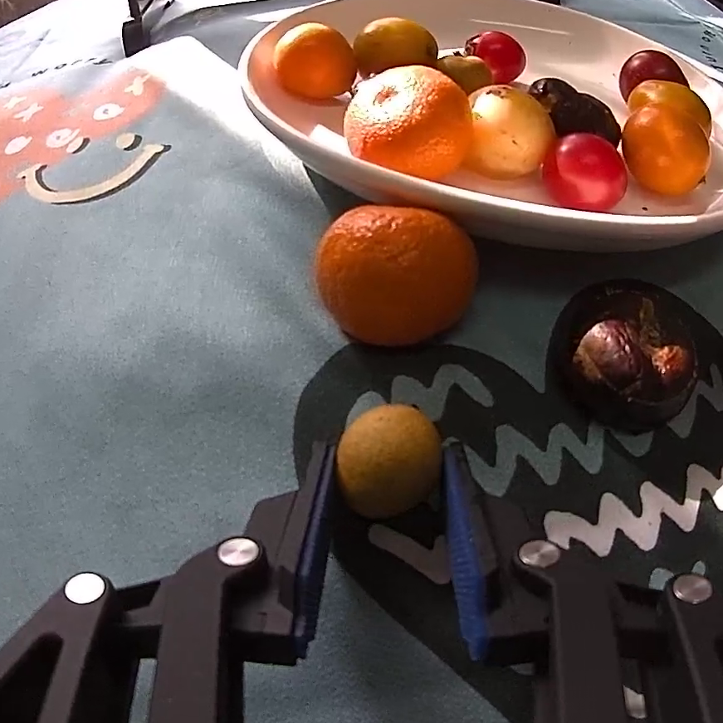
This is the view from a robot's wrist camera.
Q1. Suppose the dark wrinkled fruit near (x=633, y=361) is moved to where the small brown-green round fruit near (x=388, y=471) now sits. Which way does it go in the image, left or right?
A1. left

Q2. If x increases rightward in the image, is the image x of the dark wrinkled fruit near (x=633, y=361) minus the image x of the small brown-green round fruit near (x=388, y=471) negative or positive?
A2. positive

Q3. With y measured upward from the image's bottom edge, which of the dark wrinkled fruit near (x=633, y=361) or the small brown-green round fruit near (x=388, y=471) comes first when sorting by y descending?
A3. the dark wrinkled fruit

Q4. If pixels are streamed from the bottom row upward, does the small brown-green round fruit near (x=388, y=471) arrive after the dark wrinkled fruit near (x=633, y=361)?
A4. no

